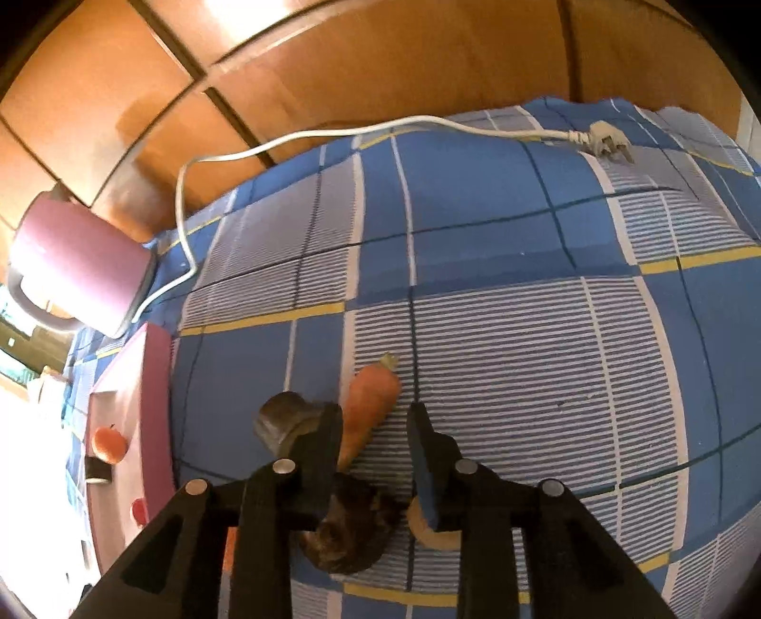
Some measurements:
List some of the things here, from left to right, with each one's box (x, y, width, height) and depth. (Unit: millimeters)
dark brown mushroom: [298, 473, 104, 101], 96 mm
orange carrot: [337, 353, 64, 119], 128 mm
beige round object: [407, 496, 54, 54], 91 mm

